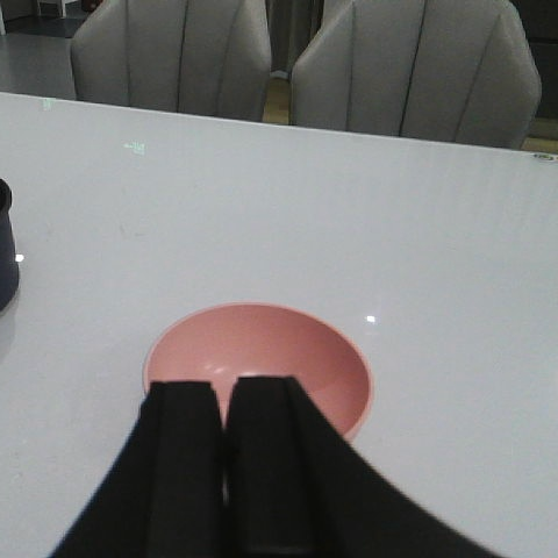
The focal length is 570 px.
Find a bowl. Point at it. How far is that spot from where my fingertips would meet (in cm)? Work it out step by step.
Where the fingertips would meet: pixel (225, 422), depth ~ 11.7 cm
Bowl: pixel (222, 343), depth ~ 39.4 cm
Ahead = object depth - fingertip depth = 39.4 - 11.7 = 27.7 cm
Right of the fingertips ~ 0.5 cm
Down from the fingertips ~ 2.2 cm
Straight-line distance = sqrt(ahead**2 + right**2 + down**2) = sqrt(27.7**2 + 0.5**2 + 2.2**2) = 27.8 cm
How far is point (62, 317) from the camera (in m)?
0.468
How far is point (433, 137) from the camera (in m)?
1.197
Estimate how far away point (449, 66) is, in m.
1.150
